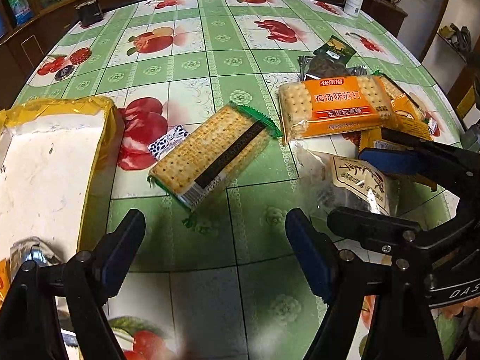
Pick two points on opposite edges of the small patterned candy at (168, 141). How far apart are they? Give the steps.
Physical size ~ 3.4 cm
Edge pixels: (151, 154), (185, 129)
Apparent size = sqrt((185 - 151)**2 + (154 - 129)**2) = 42 px
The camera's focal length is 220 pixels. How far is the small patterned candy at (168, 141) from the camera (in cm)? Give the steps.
Depth = focal length * physical size / apparent size = 220 * 3.4 / 42 = 17.8 cm
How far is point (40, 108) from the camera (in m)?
0.172
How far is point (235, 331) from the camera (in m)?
0.105
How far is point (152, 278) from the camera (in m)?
0.126
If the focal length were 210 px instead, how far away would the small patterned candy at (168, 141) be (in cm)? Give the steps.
Depth = focal length * physical size / apparent size = 210 * 3.4 / 42 = 17.0 cm
